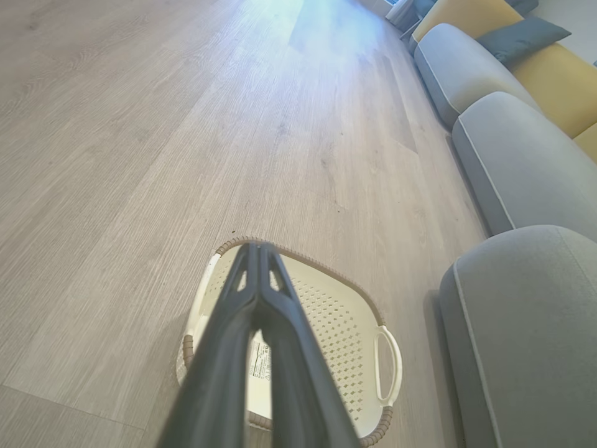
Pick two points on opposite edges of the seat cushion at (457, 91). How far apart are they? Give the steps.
Physical size ≈ 48.1 cm
Edge pixels: (437, 109), (495, 59)
Size in pixels = √((495 - 437)² + (109 - 59)²) = 77 px
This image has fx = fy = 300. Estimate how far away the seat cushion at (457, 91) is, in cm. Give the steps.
Distance = focal length × physical size / size in pixels = 300 × 48.1 / 77 = 187.4 cm
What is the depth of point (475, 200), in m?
1.357
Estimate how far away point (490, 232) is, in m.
1.223
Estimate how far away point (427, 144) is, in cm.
150.2
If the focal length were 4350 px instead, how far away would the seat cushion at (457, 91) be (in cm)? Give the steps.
Distance = focal length × physical size / size in pixels = 4350 × 48.1 / 77 = 2717.3 cm
